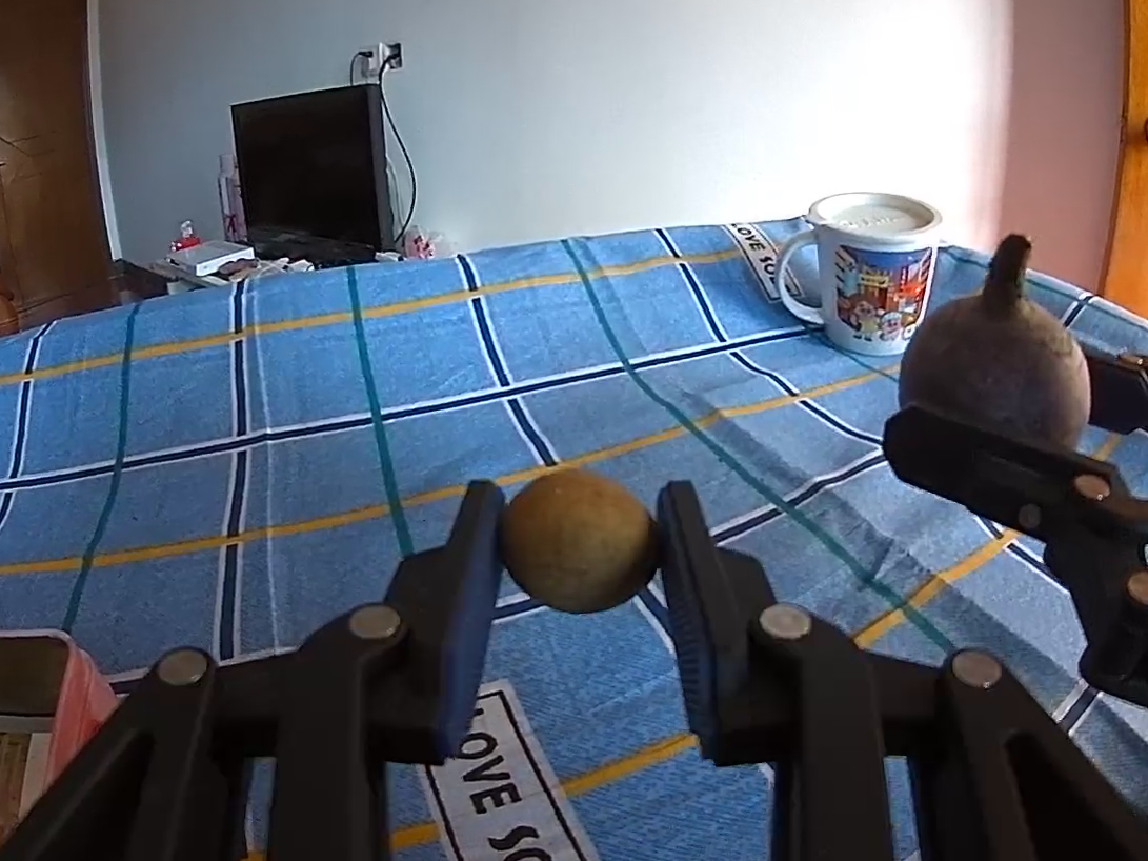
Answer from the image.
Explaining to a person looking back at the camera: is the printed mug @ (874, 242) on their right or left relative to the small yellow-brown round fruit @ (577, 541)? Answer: left
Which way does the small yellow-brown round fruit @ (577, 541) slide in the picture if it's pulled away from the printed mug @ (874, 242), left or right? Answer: left
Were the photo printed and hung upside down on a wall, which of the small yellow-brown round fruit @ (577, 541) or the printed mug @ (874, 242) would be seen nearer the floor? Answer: the printed mug
